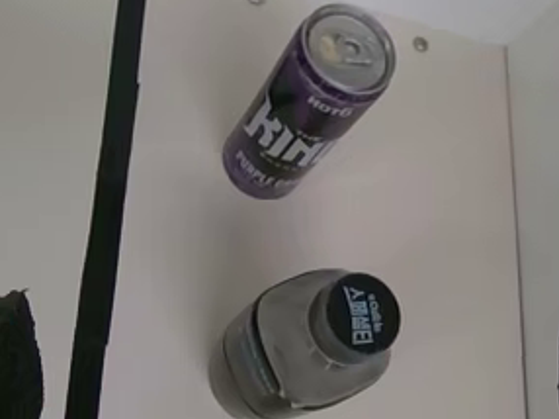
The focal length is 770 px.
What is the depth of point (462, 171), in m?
0.61
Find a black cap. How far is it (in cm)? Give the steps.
Pixel: (364, 316)
Opposite edges: (326, 301), (399, 325)
Span in pixels = √((399 − 326)² + (325 − 301)²) = 77 px
True span ≈ 3.6 cm
Distance = focal length × true span / span in pixels = 770 × 3.6 / 77 = 36.0 cm
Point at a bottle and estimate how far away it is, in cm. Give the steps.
Pixel: (317, 335)
Opposite edges: (275, 286), (333, 403)
Span in pixels = √((333 − 275)² + (403 − 286)²) = 131 px
True span ≈ 6.4 cm
Distance = focal length × true span / span in pixels = 770 × 6.4 / 131 = 37.6 cm
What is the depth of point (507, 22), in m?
0.64
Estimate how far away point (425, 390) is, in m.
0.54
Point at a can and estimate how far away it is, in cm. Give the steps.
Pixel: (339, 61)
Opposite edges: (268, 77), (346, 129)
Span in pixels = √((346 − 268)² + (129 − 77)²) = 94 px
True span ≈ 5.3 cm
Distance = focal length × true span / span in pixels = 770 × 5.3 / 94 = 43.4 cm
